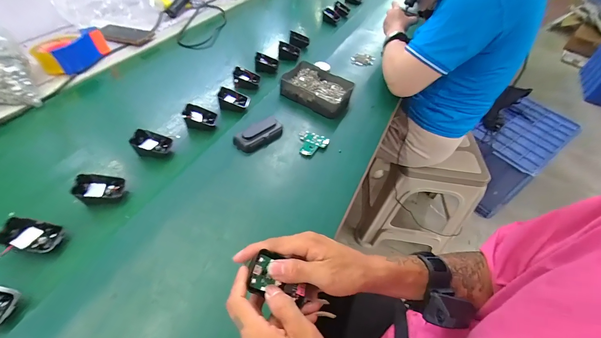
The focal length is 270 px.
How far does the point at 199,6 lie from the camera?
3.325 ft

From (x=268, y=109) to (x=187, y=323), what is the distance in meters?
0.46

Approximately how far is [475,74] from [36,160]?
101.9 centimetres

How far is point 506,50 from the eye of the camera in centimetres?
62.0

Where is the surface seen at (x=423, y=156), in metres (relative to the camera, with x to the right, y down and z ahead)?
(0.391, -0.039, 0.876)

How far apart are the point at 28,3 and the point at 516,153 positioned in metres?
2.04

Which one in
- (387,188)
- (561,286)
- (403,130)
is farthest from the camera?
(387,188)

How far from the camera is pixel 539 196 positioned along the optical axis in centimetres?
166.3

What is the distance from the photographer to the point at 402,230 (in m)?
1.15

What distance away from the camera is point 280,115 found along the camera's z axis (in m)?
0.65

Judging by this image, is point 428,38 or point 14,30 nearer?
point 428,38

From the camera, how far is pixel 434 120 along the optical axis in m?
0.79

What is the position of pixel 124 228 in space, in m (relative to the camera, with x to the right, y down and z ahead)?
(-0.278, 0.094, 0.435)

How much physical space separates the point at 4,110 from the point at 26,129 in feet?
0.16

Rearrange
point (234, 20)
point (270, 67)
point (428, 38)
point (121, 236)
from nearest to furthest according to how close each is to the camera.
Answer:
point (121, 236), point (428, 38), point (270, 67), point (234, 20)

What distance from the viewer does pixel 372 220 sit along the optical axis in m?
1.14

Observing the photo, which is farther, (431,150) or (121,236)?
(431,150)

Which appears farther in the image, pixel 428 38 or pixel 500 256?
pixel 428 38

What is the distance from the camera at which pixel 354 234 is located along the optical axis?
129.4 centimetres

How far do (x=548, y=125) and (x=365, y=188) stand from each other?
112.3 cm

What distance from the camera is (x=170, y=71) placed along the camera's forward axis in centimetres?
87.3

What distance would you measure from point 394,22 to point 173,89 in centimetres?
70.8

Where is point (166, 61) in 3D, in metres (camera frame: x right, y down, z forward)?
(-0.417, -0.335, 0.854)
